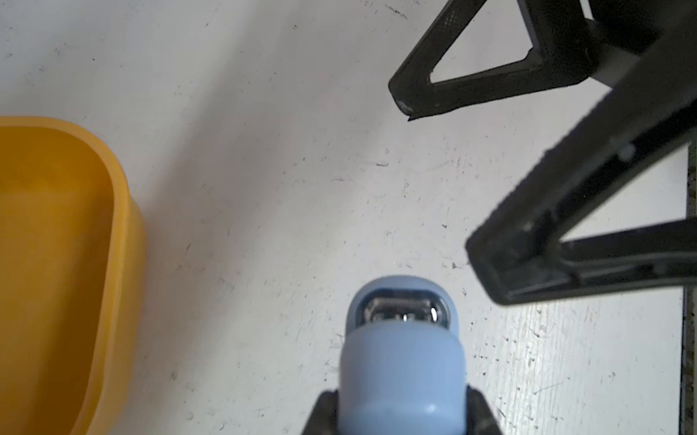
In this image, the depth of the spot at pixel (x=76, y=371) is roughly 0.263 meters.
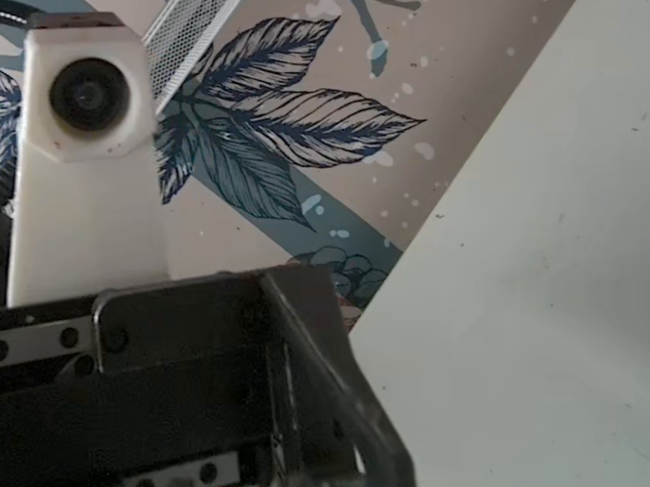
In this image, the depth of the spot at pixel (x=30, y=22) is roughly 0.156 meters.
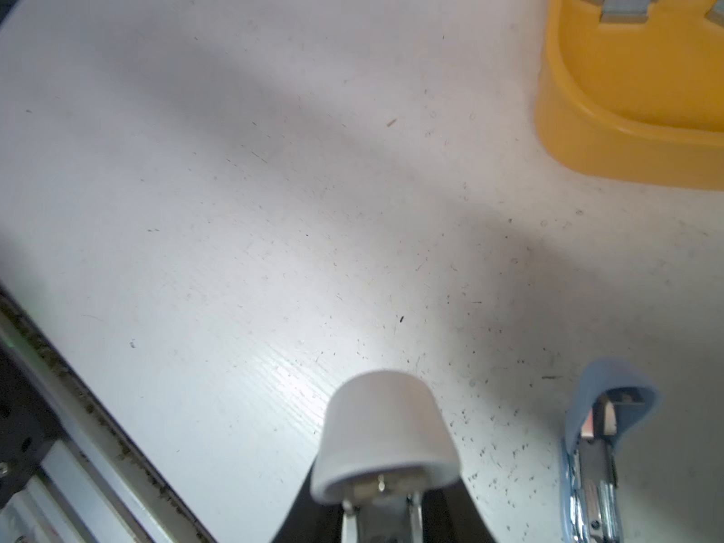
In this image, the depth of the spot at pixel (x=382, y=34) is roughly 0.232 meters.
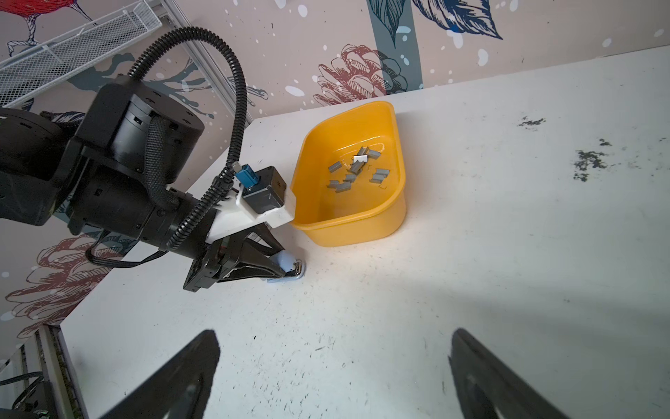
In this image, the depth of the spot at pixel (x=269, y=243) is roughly 0.300 meters.
